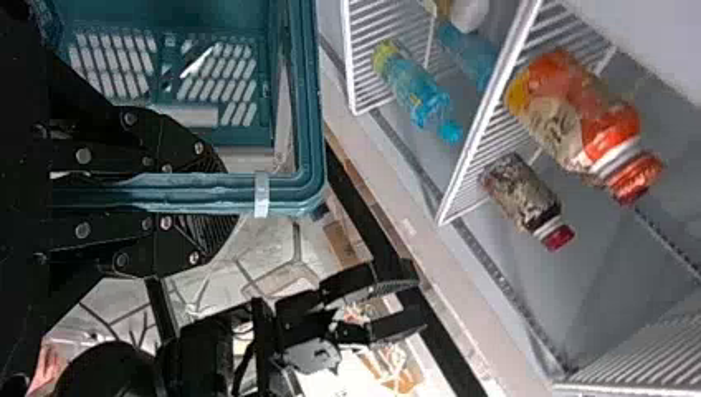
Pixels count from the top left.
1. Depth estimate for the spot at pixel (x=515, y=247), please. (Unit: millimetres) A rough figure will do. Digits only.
609
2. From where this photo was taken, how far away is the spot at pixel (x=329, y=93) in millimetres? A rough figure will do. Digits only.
797
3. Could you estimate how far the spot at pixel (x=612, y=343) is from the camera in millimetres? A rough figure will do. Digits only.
532
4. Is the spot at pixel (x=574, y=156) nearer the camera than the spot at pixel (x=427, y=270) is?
yes
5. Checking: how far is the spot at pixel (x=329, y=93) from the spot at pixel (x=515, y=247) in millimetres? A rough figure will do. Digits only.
493
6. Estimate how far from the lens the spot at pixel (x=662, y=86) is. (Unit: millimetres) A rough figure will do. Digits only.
525
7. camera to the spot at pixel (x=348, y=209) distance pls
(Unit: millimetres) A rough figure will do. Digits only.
669
